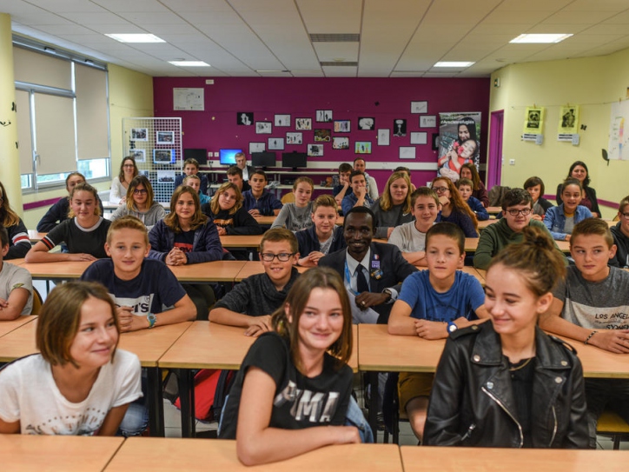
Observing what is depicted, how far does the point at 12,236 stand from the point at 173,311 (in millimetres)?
2367

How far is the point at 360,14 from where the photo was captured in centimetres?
567

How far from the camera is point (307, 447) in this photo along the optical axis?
4.98 ft

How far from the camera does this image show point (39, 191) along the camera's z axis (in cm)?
790

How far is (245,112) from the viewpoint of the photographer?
1182 centimetres

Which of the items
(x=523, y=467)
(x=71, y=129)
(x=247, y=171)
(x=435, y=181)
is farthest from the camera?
(x=247, y=171)

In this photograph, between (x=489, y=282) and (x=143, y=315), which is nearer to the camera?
(x=489, y=282)

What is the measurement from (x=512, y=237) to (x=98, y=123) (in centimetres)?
803

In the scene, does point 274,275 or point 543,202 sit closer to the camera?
point 274,275

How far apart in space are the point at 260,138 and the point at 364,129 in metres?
2.28

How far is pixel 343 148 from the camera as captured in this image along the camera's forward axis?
1181cm

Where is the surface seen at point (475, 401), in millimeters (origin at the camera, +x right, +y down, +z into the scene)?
(502, 514, 1669)

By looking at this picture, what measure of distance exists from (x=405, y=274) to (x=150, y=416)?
63.0 inches

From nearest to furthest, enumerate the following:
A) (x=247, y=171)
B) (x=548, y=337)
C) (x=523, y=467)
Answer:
(x=523, y=467)
(x=548, y=337)
(x=247, y=171)

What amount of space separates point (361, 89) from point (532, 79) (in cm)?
375

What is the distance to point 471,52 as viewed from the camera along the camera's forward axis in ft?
26.3

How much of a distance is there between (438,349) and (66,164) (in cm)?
787

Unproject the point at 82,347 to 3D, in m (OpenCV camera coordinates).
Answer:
(-0.71, 0.34, 1.70)

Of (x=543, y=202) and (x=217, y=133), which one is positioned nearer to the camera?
(x=543, y=202)

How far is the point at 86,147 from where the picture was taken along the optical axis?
9.23m

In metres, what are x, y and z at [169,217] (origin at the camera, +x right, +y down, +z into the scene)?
(-1.13, -0.14, 4.29)

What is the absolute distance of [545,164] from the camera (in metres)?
9.08

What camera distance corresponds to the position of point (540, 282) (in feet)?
5.32
